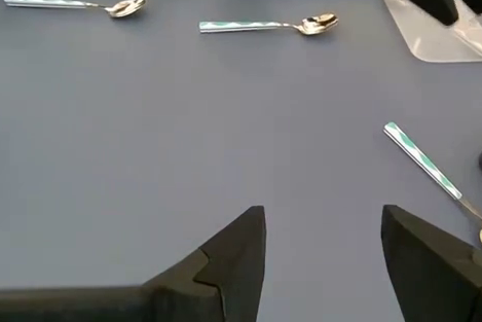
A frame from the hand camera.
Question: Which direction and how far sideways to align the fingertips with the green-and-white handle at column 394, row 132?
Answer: 3.8 in to the right.

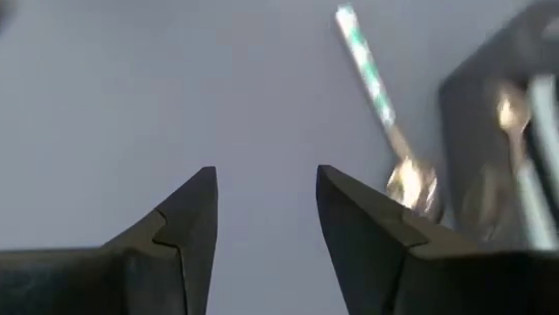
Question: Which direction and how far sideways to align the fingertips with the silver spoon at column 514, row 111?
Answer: 7.8 in to the right.

